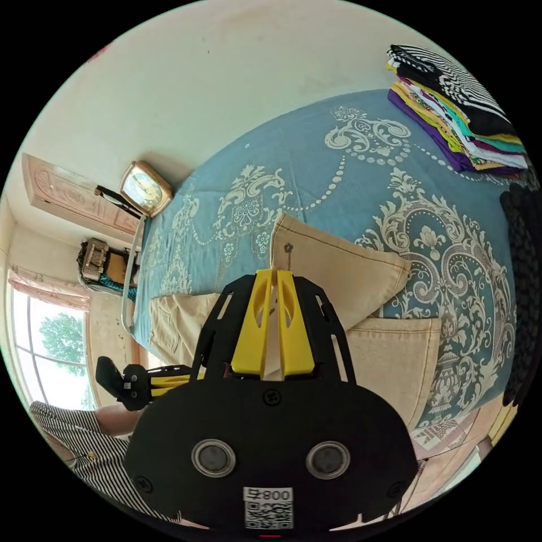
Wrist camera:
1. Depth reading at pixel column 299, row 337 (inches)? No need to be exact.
3 inches
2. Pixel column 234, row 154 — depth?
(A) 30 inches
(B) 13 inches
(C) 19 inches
C
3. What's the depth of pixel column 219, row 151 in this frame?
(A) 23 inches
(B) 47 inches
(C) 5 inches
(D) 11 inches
A
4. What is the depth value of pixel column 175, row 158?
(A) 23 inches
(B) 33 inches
A
